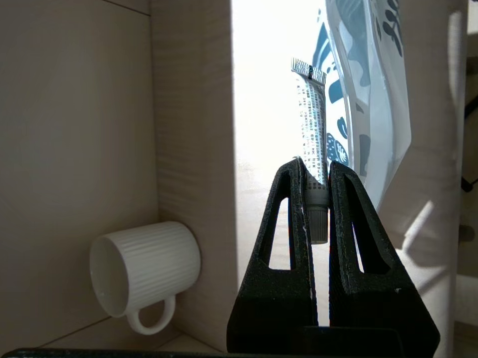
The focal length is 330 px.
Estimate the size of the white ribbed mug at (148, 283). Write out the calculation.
Physical size ≈ 12.8 cm
Edge pixels: (138, 226), (158, 331)
Size in pixels = √((158 - 138)² + (331 - 226)²) = 107 px
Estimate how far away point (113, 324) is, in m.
0.41
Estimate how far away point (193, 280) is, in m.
0.40
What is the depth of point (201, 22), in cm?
36.7
